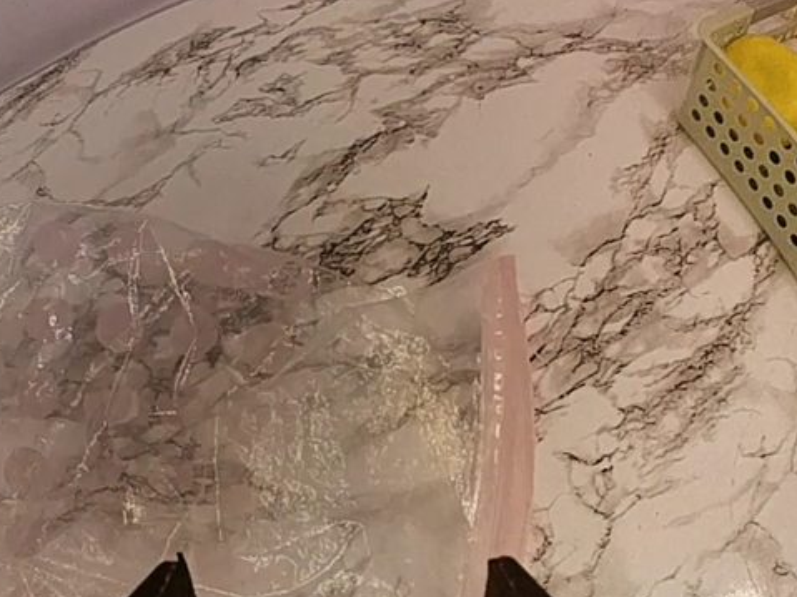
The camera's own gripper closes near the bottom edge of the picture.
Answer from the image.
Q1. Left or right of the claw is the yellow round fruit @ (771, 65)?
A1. Right, no doubt.

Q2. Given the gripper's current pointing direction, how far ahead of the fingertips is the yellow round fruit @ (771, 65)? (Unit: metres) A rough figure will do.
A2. 0.22 m in the pointing direction.

